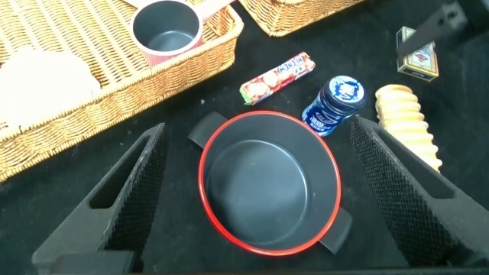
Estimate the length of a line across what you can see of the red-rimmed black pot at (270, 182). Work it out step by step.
Actual size ≈ 14.5 cm
Opposite edges: (266, 111), (274, 255)
Apparent size = √((274 − 266)² + (255 − 111)²) = 144 px
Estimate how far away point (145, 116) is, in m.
0.319
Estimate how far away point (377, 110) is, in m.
0.381
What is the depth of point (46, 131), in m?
0.246
